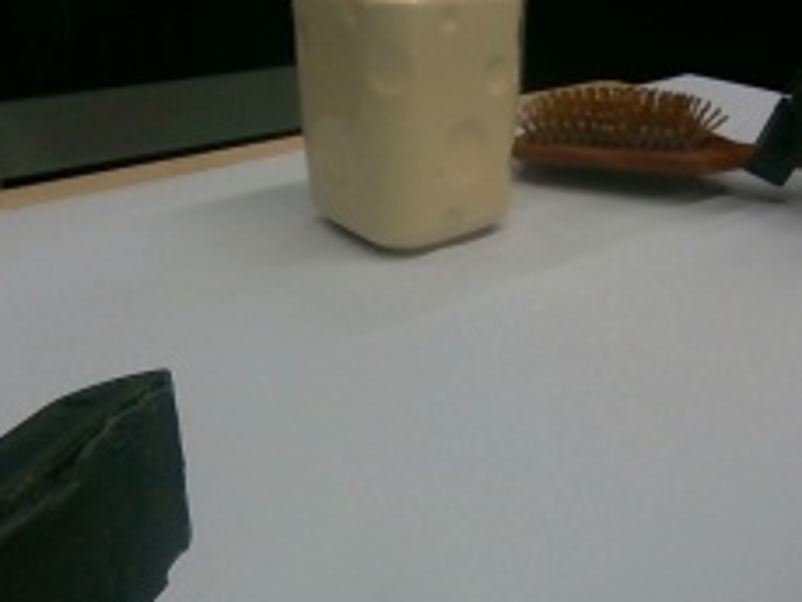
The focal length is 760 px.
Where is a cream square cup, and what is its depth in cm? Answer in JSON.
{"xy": [408, 36], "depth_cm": 30.1}
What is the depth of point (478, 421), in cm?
24.7
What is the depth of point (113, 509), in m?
0.076
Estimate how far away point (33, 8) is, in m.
1.447
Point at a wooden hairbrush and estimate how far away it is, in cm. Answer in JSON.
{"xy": [597, 124], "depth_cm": 44.0}
